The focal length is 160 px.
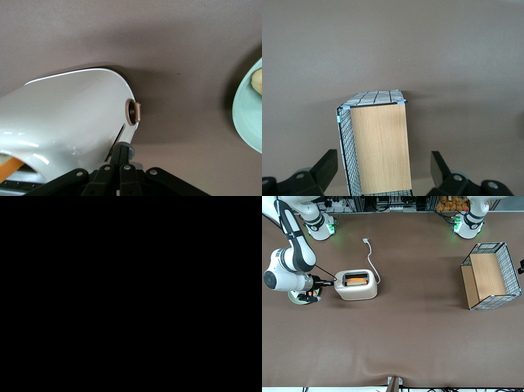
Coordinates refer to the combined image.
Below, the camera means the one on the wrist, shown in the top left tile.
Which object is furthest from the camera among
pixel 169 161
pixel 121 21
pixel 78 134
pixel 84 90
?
pixel 169 161

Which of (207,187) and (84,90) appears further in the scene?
(207,187)

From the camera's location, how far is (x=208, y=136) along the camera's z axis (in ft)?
0.88

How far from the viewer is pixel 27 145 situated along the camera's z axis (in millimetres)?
131

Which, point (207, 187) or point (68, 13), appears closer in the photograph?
point (68, 13)

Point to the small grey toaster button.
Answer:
(131,150)

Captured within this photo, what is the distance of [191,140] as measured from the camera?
0.28 m

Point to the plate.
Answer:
[245, 118]

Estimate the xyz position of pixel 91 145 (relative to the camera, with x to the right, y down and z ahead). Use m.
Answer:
(-0.038, 0.045, 0.147)

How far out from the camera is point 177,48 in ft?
0.70

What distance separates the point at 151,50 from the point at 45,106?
0.15 m

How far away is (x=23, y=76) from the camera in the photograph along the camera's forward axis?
31.0 centimetres

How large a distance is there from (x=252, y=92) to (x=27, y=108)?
0.27 metres

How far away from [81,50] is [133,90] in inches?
4.17

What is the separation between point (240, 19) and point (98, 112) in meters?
0.19

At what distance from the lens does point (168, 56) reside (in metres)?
0.22

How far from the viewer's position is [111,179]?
3.91 inches

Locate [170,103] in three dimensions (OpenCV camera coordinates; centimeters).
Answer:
(6.1, 0.8, 25.6)

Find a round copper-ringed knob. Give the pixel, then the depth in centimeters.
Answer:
(135, 112), 23.0 centimeters

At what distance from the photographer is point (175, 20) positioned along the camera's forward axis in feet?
0.65
